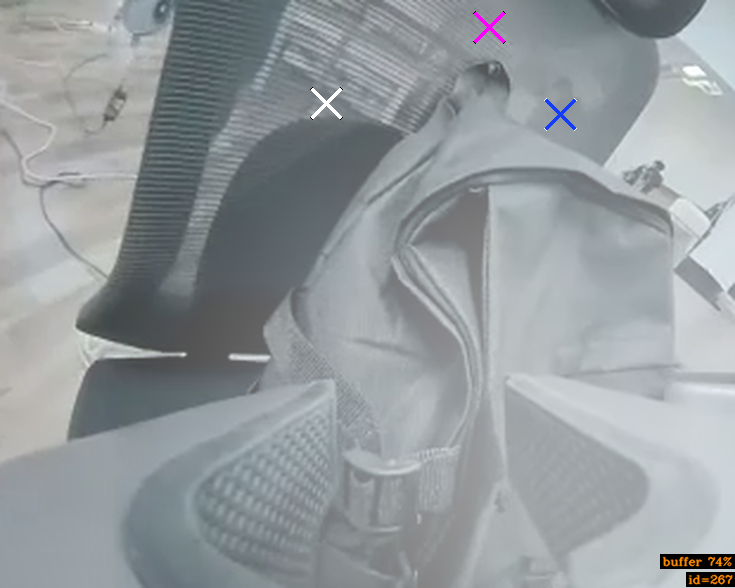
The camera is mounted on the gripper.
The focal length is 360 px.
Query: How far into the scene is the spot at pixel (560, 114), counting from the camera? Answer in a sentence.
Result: The spot at pixel (560, 114) lies at roughly 32.0 centimetres from the camera.
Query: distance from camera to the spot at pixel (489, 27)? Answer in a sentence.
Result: Measured from the camera, the spot at pixel (489, 27) is 24.0 centimetres away.
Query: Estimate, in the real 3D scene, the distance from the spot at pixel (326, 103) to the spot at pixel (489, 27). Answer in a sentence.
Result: The real-world distance between the spot at pixel (326, 103) and the spot at pixel (489, 27) is approximately 16.2 centimetres.
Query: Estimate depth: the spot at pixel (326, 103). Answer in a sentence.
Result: The distance between the lens and the spot at pixel (326, 103) is 24.0 centimetres.
